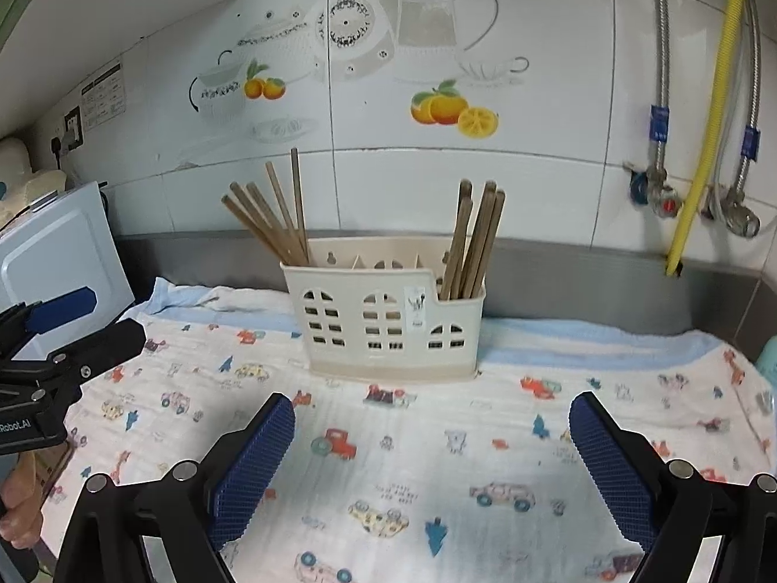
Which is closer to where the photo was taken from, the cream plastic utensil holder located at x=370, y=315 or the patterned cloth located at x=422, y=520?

Looks like the patterned cloth.

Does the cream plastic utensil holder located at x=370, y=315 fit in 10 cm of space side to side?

no

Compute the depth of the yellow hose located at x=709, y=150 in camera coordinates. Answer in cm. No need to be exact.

I'd estimate 30 cm.

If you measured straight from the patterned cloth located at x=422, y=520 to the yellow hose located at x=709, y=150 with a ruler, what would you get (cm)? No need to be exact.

Just about 49 cm.

